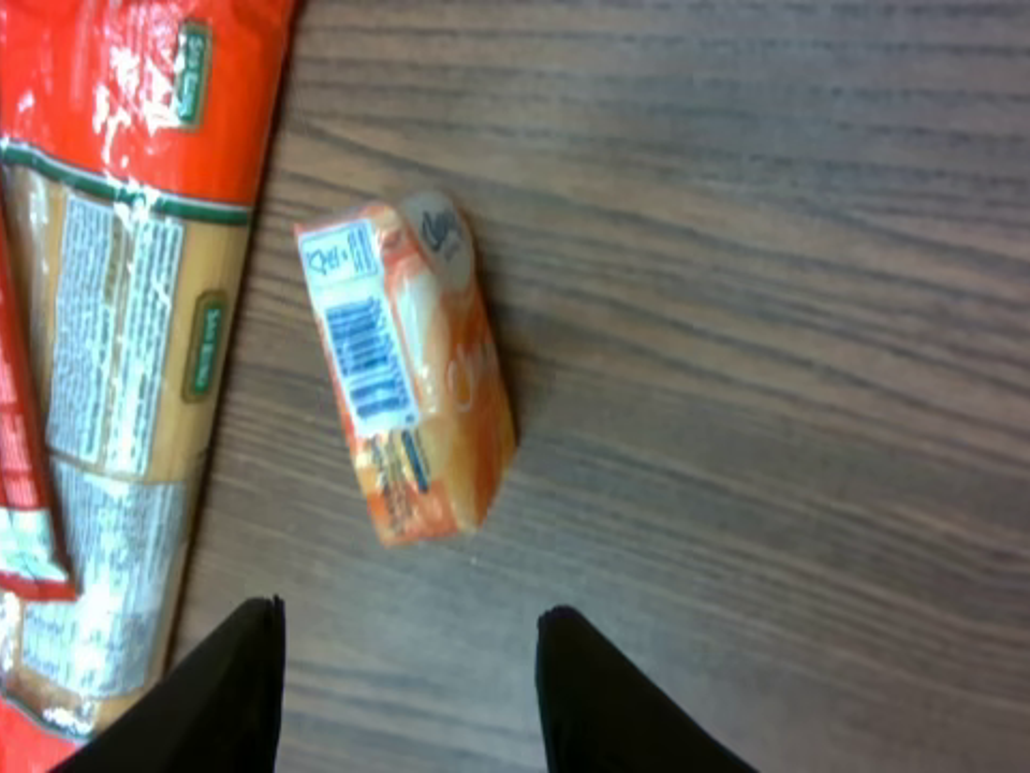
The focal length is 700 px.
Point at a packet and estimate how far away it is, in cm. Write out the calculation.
Location: (387, 256)
Edges: (375, 202), (452, 532)
Apparent size = √((452 - 375)² + (532 - 202)²) = 339 px
Real size ≈ 7.1 cm
Depth = focal length × real size / apparent size = 700 × 7.1 / 339 = 14.7 cm
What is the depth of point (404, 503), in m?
0.15
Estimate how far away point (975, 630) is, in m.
0.17
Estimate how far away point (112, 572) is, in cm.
21.1
